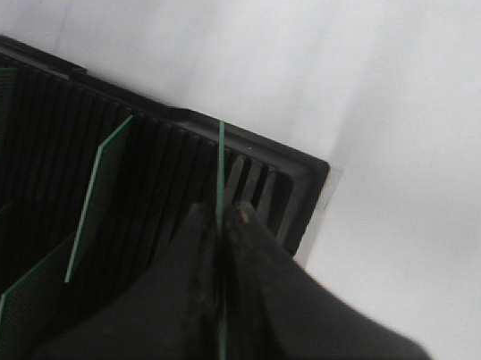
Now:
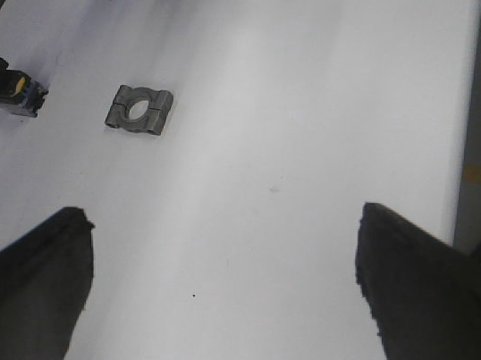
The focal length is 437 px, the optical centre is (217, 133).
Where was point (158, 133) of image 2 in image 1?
out of view
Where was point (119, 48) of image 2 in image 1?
out of view
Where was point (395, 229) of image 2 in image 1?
on the gripper
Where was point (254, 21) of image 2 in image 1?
out of view
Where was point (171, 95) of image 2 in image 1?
out of view
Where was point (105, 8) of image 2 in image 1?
out of view
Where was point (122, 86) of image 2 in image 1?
out of view
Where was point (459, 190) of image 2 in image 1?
out of view
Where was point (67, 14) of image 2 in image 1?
out of view
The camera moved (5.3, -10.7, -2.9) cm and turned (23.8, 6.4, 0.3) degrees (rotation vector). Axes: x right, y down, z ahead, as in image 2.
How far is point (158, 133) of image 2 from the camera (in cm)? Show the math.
In image 1: out of view, so can't triangulate
Estimated depth ≈ 35.9 cm
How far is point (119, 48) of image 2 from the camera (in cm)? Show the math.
In image 1: out of view, so can't triangulate
Estimated depth ≈ 42.3 cm
